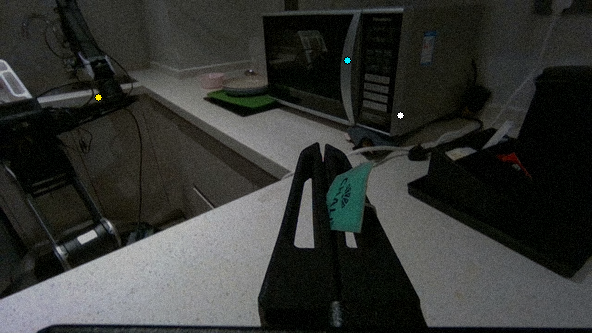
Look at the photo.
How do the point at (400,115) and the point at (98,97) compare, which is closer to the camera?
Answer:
The point at (400,115).
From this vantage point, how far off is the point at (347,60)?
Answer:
About 0.659 metres.
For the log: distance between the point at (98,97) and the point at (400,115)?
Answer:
About 1.180 metres.
